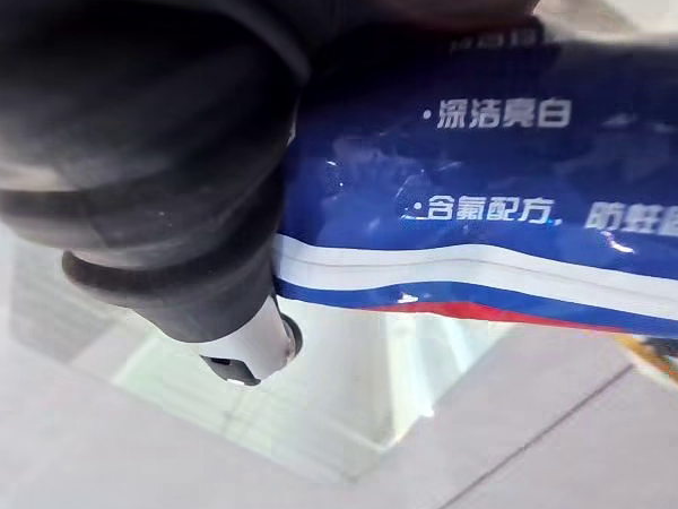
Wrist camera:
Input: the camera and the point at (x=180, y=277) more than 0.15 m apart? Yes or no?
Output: no
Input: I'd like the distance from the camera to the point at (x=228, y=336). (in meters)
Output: roughly 0.077 m
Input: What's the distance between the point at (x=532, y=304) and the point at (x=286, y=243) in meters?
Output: roughly 0.057 m
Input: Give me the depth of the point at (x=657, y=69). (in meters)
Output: roughly 0.064 m
